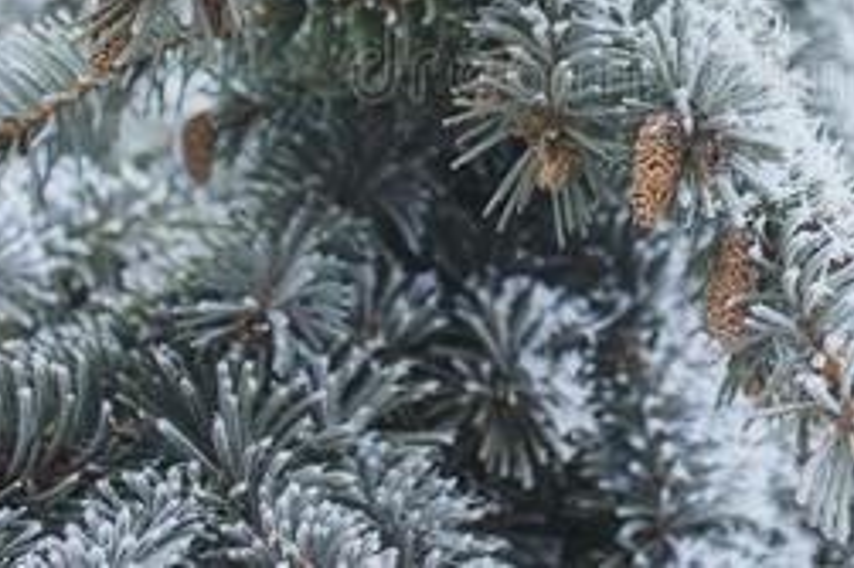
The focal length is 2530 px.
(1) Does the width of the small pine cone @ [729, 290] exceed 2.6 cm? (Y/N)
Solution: N
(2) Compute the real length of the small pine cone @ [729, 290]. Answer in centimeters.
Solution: Based on the photo, the length of the small pine cone @ [729, 290] is estimated at 3.0 cm.
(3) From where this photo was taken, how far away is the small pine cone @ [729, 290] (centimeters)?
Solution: From the viewpoint of this photo, the small pine cone @ [729, 290] is 63.4 cm away.
